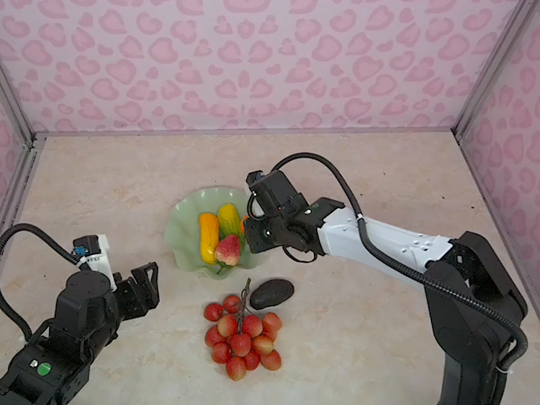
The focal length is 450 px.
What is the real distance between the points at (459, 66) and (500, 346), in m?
0.818
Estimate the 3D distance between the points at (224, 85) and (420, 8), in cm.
48.0
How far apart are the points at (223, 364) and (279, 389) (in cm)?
11.3
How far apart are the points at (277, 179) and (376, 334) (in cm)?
40.3
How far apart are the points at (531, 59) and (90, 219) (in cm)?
106.0
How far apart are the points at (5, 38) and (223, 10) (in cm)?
50.8
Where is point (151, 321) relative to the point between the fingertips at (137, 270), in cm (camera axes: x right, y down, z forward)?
0.6, 12.4, 11.0
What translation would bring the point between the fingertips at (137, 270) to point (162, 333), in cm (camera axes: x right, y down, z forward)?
3.2, 14.3, 9.3
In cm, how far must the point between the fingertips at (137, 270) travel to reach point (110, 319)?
18.5
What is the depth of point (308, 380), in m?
0.832
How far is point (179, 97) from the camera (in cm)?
117.8
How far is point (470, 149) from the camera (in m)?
1.245
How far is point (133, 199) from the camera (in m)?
1.097
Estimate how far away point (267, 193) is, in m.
0.744
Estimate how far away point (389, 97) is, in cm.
119.3
